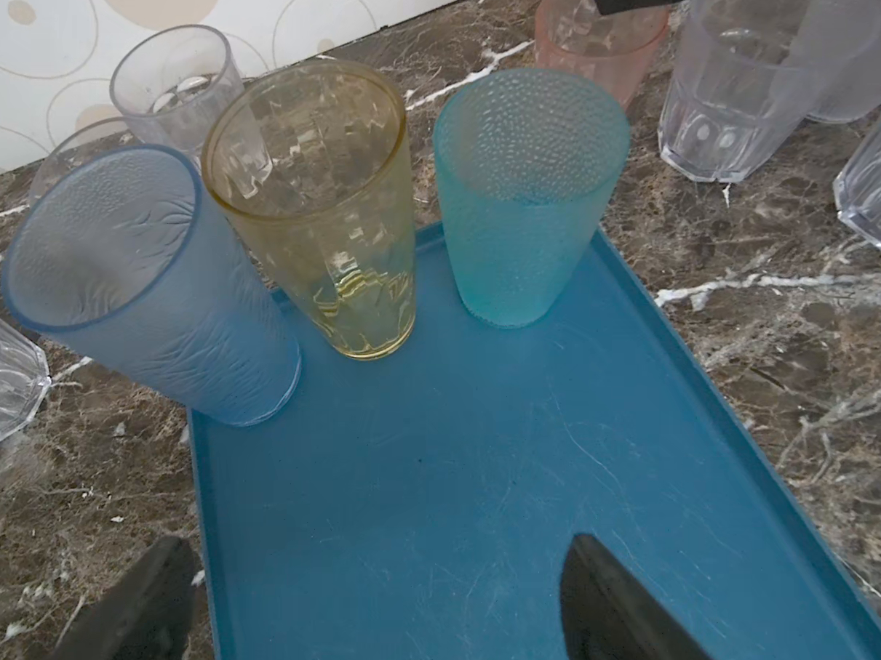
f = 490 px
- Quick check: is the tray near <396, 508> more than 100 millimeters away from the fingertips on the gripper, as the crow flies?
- yes
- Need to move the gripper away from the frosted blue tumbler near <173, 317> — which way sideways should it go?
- right
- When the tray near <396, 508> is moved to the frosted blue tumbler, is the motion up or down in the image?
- up
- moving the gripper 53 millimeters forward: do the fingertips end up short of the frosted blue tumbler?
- yes
